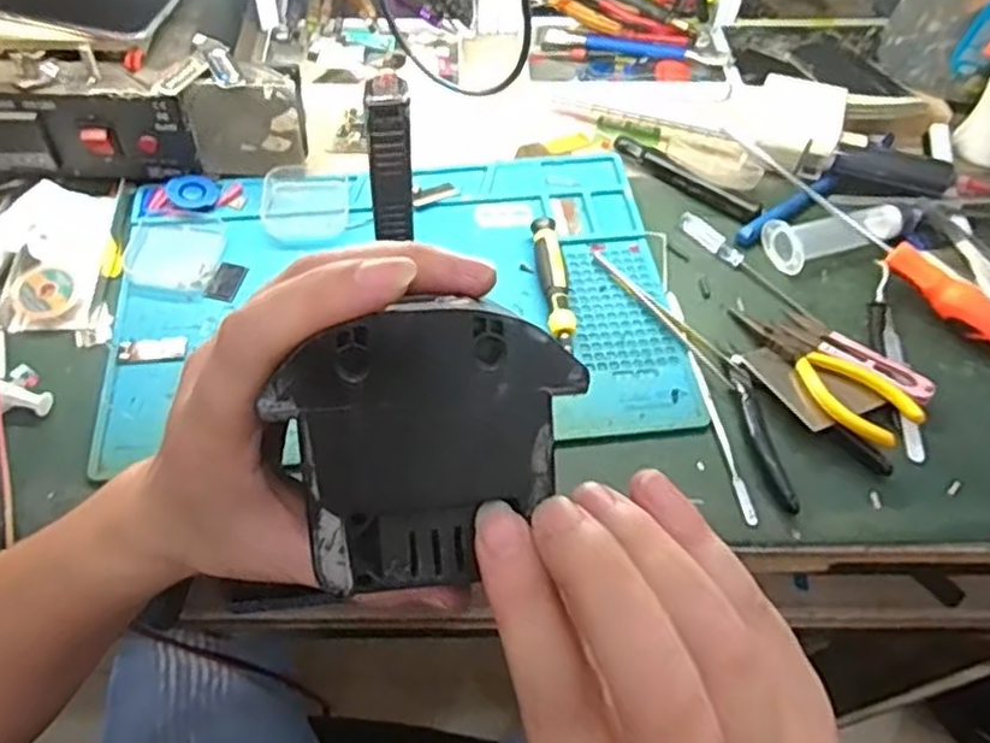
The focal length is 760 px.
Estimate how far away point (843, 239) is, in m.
0.552
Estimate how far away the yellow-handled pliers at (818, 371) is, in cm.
49.3
